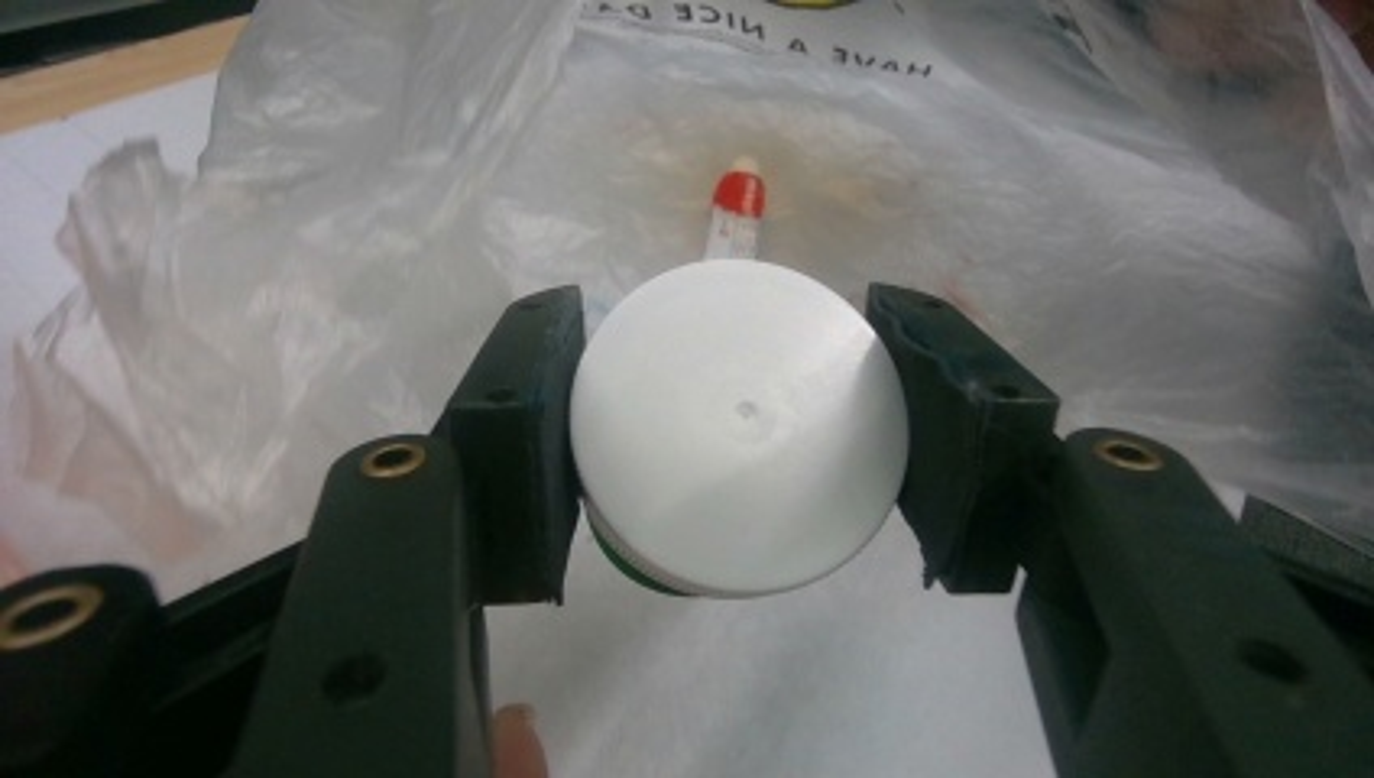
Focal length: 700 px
width across the round white cap at <740, 410> = 0.045 metres
viewer distance to the round white cap at <740, 410> = 0.095 metres
